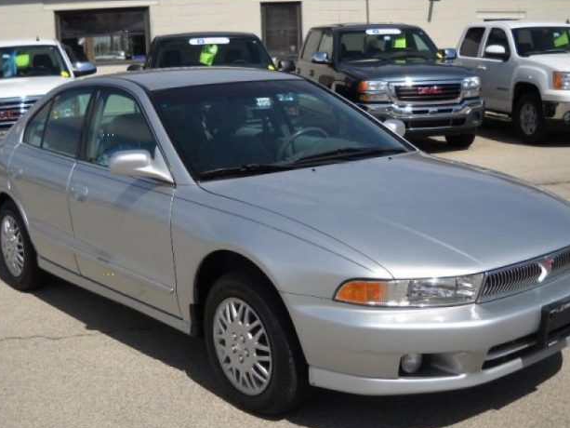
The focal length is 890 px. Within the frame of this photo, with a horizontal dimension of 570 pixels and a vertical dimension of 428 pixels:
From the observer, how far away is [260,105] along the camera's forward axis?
210 inches

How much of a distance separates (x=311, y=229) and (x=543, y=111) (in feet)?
32.9

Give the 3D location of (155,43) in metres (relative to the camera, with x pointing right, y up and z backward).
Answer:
(-1.90, 2.51, -13.14)

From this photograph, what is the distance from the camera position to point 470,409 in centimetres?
436

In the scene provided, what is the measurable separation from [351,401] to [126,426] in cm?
113

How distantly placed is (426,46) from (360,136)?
887 cm

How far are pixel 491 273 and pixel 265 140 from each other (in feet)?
5.73

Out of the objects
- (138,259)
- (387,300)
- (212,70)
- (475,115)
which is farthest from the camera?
(475,115)

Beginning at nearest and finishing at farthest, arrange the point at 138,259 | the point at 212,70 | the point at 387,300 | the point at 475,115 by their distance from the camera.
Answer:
the point at 387,300
the point at 138,259
the point at 212,70
the point at 475,115

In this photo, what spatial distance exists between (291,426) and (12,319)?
2643 millimetres

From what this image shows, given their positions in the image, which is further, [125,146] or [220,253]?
[125,146]

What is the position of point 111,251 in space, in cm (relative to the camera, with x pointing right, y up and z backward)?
(-103, -22, -527)

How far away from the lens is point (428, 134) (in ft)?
40.9

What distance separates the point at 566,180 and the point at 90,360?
6867 millimetres

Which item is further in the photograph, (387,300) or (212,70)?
(212,70)

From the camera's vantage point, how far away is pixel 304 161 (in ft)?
16.6

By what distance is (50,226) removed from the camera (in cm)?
597

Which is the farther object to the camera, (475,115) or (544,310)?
(475,115)

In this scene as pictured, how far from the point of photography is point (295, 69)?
14293 mm

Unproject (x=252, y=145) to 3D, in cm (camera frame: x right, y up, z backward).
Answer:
(-19, 39, -509)

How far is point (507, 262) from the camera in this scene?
3.97 meters

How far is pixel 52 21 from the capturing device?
19242mm

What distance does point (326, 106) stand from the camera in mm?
5701
